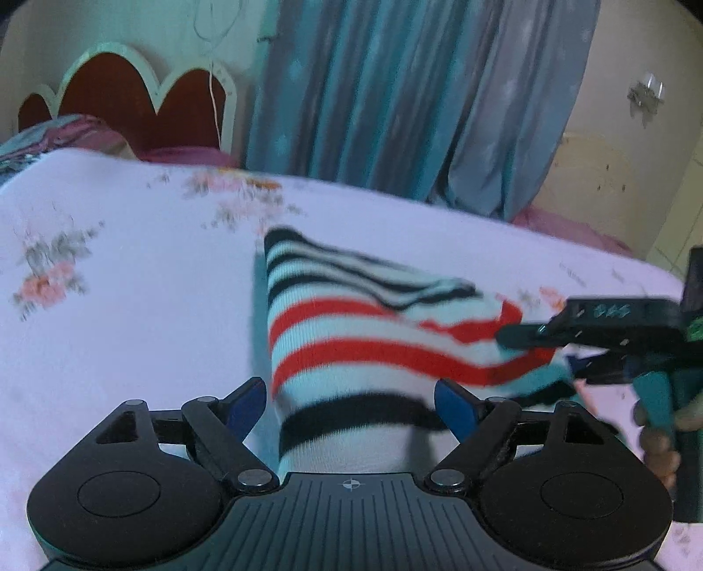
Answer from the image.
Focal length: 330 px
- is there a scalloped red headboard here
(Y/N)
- Y.
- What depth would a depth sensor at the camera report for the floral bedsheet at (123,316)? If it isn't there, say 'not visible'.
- 21.5 cm or so.
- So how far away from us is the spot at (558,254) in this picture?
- 54.3 cm, roughly.
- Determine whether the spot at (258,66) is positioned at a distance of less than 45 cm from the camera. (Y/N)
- N.
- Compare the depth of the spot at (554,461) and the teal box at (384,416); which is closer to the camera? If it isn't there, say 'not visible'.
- not visible
